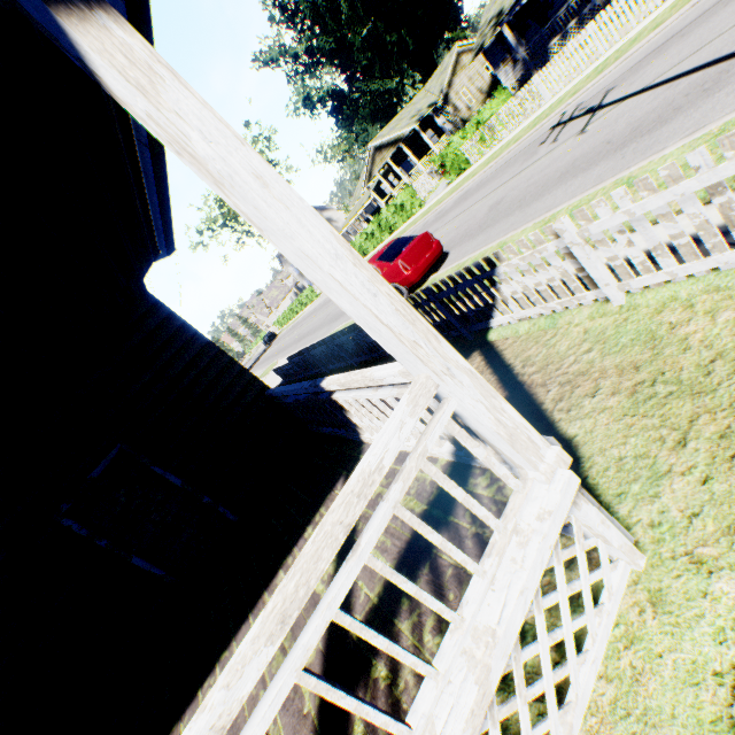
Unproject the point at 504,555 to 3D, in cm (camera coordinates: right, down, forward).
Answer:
(76, 104, 203)

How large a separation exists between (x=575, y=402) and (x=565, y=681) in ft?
7.84

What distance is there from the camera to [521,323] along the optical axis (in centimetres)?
550

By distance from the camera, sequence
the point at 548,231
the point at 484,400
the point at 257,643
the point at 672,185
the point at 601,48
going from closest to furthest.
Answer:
the point at 257,643
the point at 484,400
the point at 672,185
the point at 548,231
the point at 601,48

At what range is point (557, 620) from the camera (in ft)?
8.60

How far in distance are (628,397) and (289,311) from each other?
56.1 meters

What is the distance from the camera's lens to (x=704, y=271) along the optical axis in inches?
139

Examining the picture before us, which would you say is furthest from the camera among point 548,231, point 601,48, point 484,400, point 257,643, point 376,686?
point 601,48

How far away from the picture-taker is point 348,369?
11.6 m

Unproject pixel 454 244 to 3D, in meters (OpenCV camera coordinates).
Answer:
(2.91, -4.15, 12.34)

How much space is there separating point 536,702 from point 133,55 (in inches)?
160

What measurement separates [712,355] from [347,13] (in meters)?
71.3

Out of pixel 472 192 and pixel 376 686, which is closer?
pixel 376 686

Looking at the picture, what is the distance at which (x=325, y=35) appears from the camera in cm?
5566

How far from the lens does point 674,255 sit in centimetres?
404

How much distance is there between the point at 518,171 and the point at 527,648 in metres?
13.7

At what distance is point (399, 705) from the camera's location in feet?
6.56

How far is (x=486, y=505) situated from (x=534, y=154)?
1352 centimetres

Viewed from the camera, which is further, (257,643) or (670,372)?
(670,372)

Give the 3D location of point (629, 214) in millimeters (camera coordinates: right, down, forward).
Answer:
(2471, -1444, 3461)

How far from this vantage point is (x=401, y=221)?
27734 mm

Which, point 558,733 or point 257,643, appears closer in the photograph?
point 257,643

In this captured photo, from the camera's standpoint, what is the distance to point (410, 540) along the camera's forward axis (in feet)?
9.20
